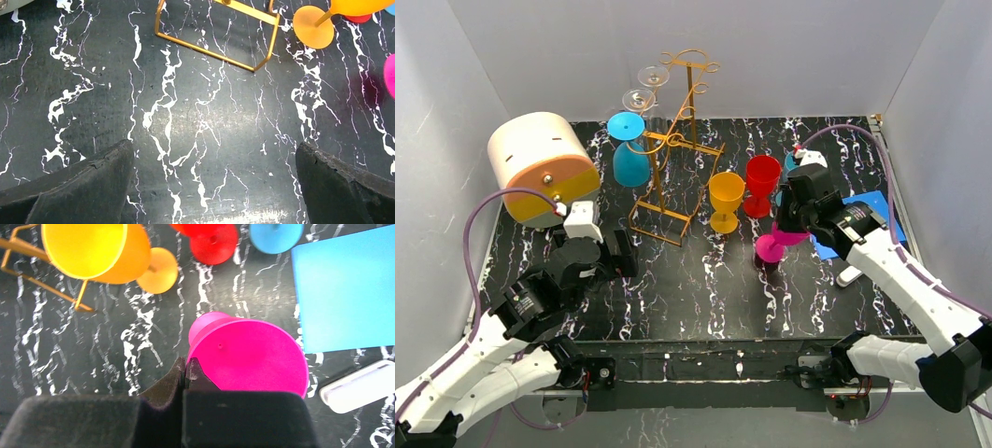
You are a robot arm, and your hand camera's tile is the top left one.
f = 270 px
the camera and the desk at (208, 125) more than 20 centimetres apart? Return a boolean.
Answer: True
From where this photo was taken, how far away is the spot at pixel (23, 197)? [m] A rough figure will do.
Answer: 0.08 metres
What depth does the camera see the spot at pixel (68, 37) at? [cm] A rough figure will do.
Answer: 35 centimetres
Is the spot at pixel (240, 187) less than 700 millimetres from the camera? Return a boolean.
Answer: True
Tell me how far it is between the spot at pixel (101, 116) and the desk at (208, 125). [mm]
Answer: 134 millimetres
